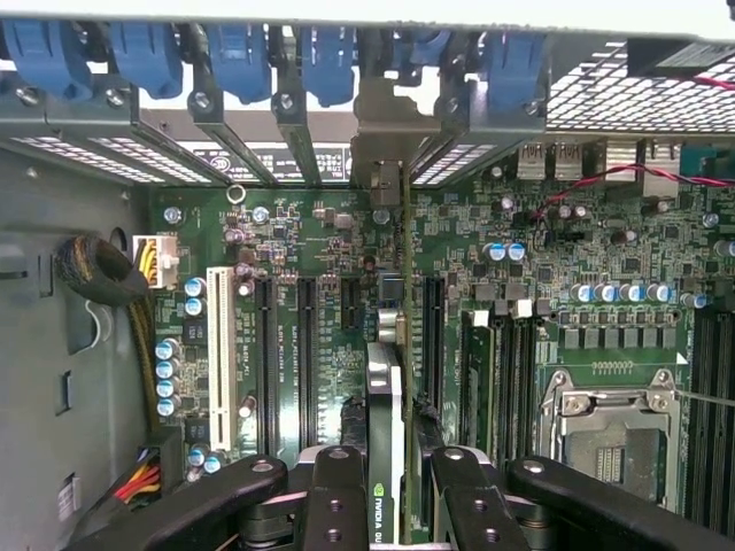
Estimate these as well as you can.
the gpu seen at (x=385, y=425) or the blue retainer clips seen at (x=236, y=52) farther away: the gpu
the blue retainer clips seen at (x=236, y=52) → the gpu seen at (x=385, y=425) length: 11.0 cm
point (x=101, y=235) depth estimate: 18.5 cm
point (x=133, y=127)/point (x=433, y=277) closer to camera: point (x=133, y=127)
